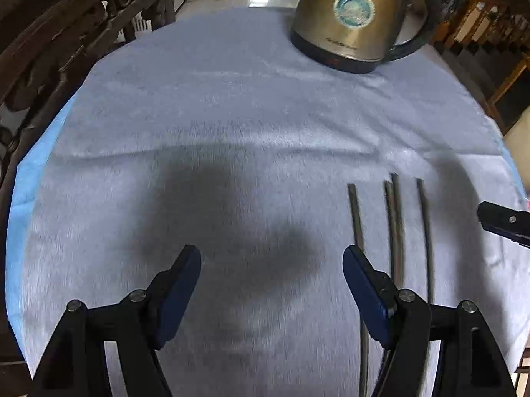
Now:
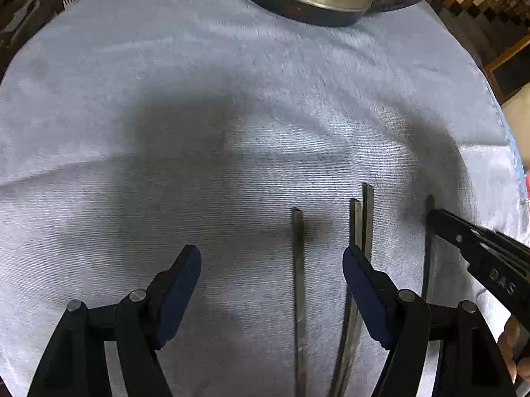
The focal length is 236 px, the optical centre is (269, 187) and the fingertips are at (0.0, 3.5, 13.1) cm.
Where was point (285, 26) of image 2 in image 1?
[327, 72]
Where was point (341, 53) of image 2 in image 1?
[366, 91]
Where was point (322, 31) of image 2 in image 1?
[352, 76]
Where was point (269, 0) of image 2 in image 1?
[316, 53]
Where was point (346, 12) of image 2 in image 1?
[368, 61]
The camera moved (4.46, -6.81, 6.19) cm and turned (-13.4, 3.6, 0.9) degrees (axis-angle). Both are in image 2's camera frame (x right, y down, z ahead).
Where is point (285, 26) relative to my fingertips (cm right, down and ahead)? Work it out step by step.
Match in image 1: (327, 72)
Lens distortion: too large to triangulate
Depth by eye ≈ 18.9 cm
Right of the camera ≈ 1.5 cm
Down from the camera ≈ -15.5 cm
From the fingertips = (right, down, depth) - fingertips = (1.5, -15.5, 18.9) - (0.0, 3.5, 13.1) = (1.5, -19.0, 5.8) cm
Would closing now pinch that exact spot? no
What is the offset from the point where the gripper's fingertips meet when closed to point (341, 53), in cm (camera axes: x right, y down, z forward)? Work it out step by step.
Match in image 1: (366, 91)
Lens distortion: too large to triangulate
Depth by eye ≈ 19.3 cm
Right of the camera ≈ 6.9 cm
Down from the camera ≈ -12.9 cm
From the fingertips = (right, down, depth) - fingertips = (6.9, -12.9, 19.3) - (0.0, 3.5, 13.1) = (6.9, -16.4, 6.2) cm
Would closing now pinch that exact spot? no
